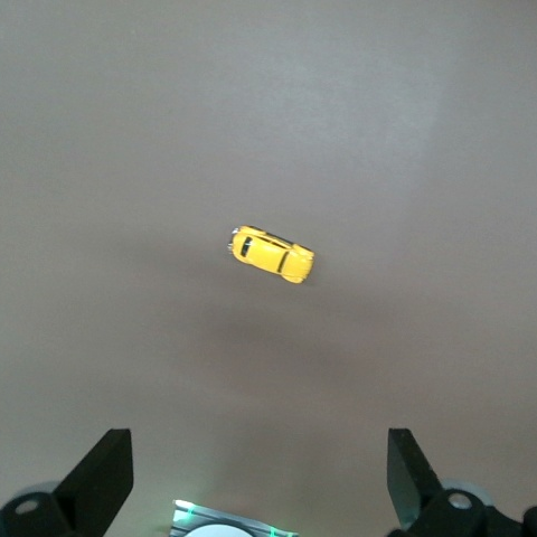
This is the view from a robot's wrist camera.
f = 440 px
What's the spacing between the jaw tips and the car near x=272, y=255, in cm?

Around 38.4 cm to the car near x=272, y=255.

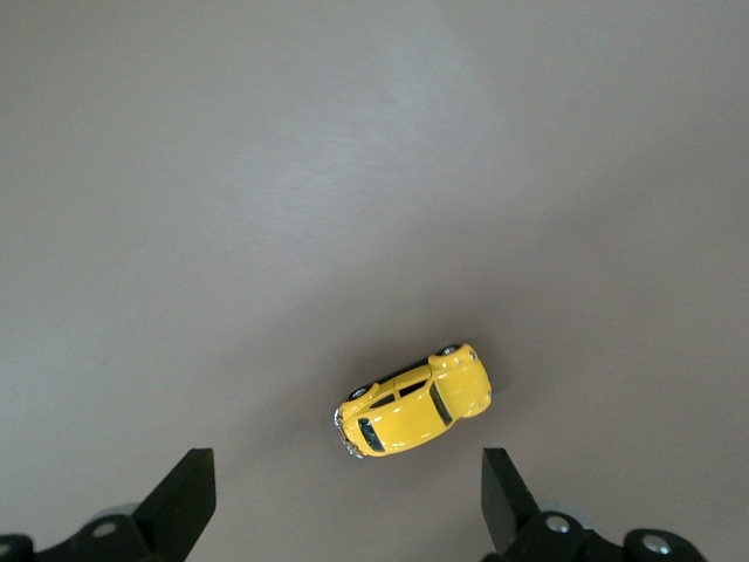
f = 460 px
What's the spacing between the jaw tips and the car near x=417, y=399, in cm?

Around 12.9 cm to the car near x=417, y=399.

